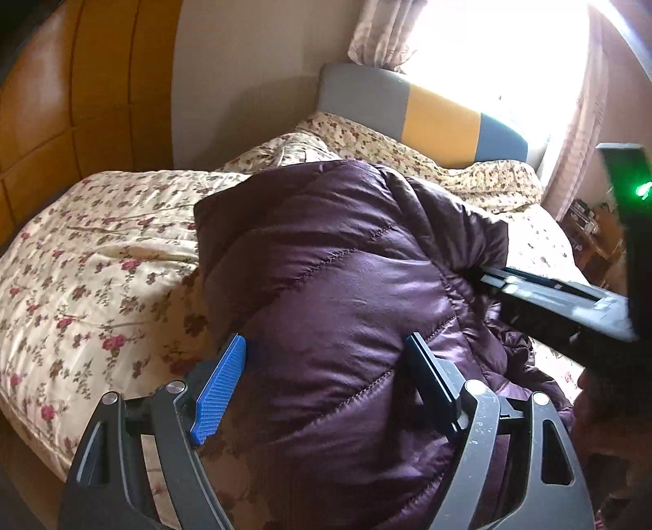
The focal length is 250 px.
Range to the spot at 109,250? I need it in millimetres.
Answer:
Roughly 252 millimetres
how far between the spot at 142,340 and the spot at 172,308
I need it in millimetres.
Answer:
Roughly 47 millimetres
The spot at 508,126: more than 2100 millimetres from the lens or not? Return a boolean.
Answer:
False
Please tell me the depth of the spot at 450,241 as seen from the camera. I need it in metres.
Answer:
Roughly 0.155 metres
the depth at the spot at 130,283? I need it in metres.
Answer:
Roughly 0.228 metres
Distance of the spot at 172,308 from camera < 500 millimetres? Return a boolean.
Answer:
True
